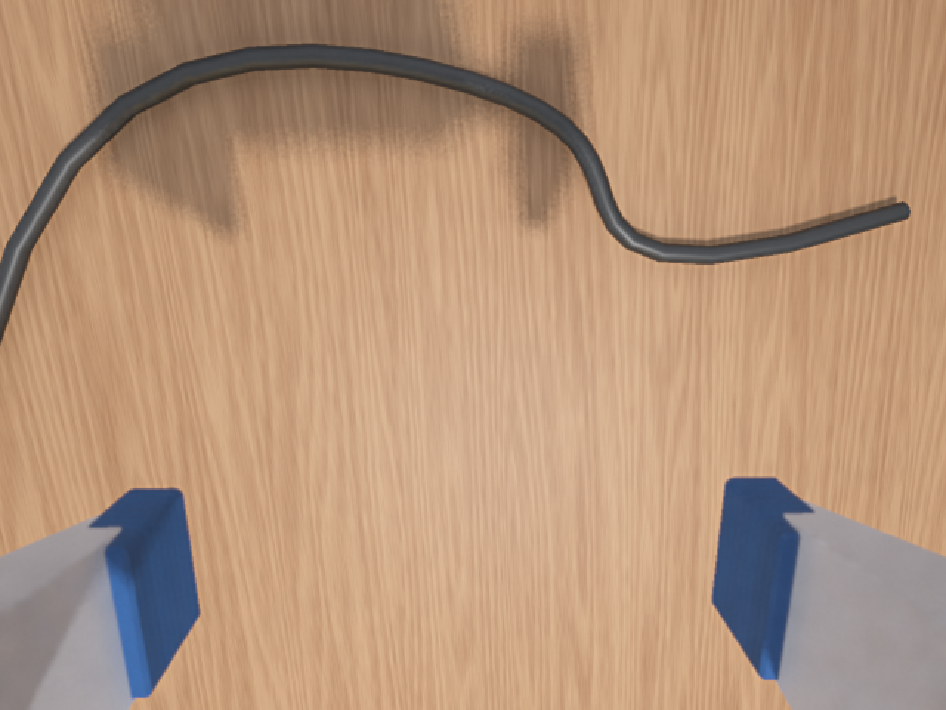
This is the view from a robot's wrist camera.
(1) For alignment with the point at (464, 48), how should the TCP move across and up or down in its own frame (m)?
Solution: It needs 0.003 m to the right and 0.090 m up.
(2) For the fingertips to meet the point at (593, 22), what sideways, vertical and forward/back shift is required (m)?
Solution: Travel 0.041 m to the right, 0.098 m up and 0.115 m forward.
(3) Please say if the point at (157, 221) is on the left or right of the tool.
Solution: I'm going with left.
